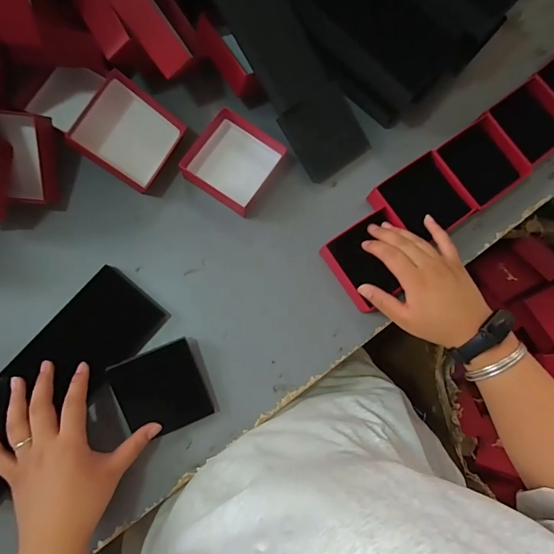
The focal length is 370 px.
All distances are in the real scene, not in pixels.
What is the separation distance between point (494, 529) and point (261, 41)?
0.46 m

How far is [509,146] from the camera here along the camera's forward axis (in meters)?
0.45

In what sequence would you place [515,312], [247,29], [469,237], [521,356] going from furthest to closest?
[515,312], [469,237], [247,29], [521,356]

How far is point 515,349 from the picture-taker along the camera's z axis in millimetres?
351

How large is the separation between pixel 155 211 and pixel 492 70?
18.86 inches

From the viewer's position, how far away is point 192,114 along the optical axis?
0.45 m

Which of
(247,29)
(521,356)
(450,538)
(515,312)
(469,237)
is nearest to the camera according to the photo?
(450,538)

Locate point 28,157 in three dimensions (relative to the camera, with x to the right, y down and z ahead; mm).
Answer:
(-270, -130, 412)

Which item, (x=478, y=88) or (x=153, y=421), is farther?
(x=478, y=88)

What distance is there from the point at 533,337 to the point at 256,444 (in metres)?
0.54

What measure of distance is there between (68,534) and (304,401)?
0.24 m

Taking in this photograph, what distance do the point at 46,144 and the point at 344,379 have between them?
422 millimetres

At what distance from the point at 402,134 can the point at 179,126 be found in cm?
27.3

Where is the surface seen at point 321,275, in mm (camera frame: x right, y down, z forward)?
(52, -2, 433)

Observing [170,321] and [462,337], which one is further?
[170,321]

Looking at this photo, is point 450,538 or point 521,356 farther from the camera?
point 521,356

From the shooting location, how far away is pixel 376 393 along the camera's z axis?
433 millimetres

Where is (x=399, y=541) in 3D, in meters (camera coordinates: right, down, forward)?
(0.069, 0.149, 0.208)

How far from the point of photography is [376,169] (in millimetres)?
452

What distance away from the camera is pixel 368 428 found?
384 mm

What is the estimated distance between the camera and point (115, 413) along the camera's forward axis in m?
0.39

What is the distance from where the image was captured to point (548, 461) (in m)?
0.34

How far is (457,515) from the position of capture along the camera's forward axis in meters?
0.23
